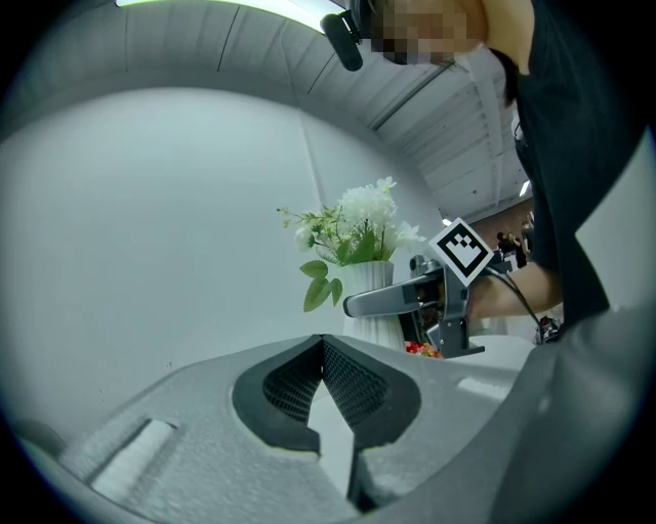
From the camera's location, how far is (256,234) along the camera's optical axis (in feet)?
1.07

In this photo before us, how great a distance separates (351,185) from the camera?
1.739 feet

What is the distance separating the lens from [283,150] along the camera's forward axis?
0.42m

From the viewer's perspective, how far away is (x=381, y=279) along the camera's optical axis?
17.8cm

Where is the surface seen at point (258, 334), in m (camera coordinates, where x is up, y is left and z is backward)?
(-0.148, 0.144, -0.278)

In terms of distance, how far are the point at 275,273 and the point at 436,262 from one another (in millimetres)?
296

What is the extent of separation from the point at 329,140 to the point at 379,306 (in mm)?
684

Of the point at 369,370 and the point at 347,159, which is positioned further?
the point at 347,159

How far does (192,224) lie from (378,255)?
0.36 m

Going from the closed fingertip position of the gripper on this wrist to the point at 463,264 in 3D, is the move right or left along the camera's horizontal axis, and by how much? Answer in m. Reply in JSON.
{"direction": "right", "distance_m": 0.132}

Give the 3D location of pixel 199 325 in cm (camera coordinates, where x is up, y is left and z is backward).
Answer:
(-12.2, 24.6, -22.6)

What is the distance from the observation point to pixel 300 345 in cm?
8.9

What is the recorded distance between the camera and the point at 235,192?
321 mm

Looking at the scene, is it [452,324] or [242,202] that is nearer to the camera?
[452,324]

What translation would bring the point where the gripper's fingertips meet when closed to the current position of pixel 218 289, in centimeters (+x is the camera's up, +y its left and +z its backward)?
(-0.2, 22.6, -15.2)

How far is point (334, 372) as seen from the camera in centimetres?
8.7

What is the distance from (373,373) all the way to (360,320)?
0.11m

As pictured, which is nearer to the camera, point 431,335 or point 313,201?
point 431,335

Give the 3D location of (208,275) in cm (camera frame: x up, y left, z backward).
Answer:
(-2.9, 23.8, -25.6)

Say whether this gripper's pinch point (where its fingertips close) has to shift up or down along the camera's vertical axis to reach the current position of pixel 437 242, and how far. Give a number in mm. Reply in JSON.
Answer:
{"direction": "up", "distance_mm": 74}

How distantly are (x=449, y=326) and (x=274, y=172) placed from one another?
0.50m

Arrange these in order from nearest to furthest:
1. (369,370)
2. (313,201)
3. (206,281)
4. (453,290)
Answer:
(369,370) < (453,290) < (206,281) < (313,201)

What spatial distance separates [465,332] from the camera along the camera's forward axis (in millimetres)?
133

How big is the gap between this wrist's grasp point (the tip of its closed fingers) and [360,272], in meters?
0.09

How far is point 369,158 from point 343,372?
833 millimetres

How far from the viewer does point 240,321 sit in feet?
0.88

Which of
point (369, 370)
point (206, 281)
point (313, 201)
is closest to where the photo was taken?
point (369, 370)
